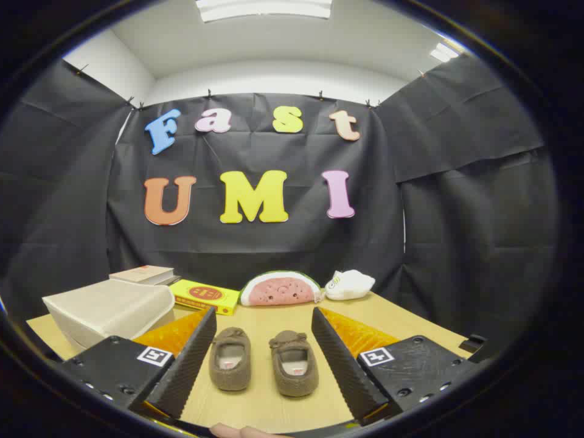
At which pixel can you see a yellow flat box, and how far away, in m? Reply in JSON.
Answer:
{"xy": [204, 295], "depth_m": 0.583}

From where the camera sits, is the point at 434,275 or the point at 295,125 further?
the point at 295,125

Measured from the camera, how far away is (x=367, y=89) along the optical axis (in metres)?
1.19

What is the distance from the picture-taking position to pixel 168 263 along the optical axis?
891 millimetres

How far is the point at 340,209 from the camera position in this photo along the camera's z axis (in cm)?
105.5

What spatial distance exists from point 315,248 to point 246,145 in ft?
2.53

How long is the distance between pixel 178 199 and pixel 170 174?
202 mm

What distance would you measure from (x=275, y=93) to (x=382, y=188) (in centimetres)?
101.5

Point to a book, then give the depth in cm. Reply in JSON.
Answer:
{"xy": [142, 274], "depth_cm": 59.9}

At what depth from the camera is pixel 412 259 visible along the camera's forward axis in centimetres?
97.4

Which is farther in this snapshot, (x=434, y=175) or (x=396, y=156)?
(x=396, y=156)

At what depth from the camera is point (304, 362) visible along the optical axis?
275 millimetres

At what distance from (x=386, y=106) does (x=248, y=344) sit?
159.1 cm

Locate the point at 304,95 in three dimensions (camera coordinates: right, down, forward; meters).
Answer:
(0.117, -1.003, 1.118)

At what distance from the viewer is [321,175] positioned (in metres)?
1.07

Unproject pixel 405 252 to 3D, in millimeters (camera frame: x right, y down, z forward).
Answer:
(698, 224, 1035)

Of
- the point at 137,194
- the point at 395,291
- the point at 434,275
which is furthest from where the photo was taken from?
the point at 395,291

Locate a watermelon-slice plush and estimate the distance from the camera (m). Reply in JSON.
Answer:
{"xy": [280, 288], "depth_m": 0.652}

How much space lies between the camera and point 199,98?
1.03 m

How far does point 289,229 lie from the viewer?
102.2cm
